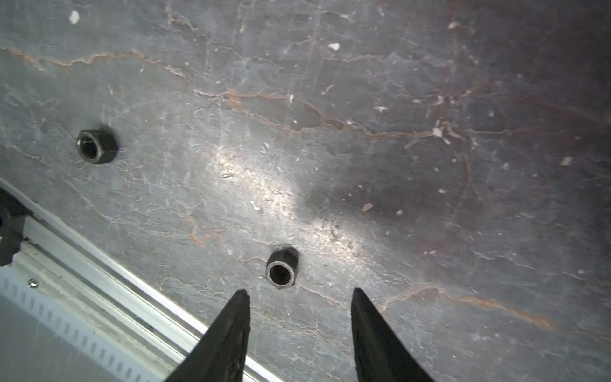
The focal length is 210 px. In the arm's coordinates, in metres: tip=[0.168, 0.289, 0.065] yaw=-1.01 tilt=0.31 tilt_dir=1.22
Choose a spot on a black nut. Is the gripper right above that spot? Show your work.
Black nut: pixel (96, 142)
Going straight down, the gripper lands at: (313, 243)
Error right in the image ~ -0.150 m
Error up in the image ~ 0.062 m
Image right, in the arm's axes = (cos(yaw), sin(yaw)) = (cos(-1.01), sin(-1.01)) = (0.532, -0.847)
Image up, in the arm's axes = (-sin(yaw), cos(yaw)) = (0.847, 0.532)
Move = error right * image right + error up * image up = -0.150 * (0.532, -0.847) + 0.062 * (0.847, 0.532) = (-0.027, 0.160) m
Target = tip + move = (0.168, 0.289) + (-0.027, 0.160) = (0.141, 0.449) m
Distance to move = sqrt((-0.027)**2 + 0.160**2) = 0.162 m
Lined up (within 0.02 m)? 0.162 >= 0.02, so no
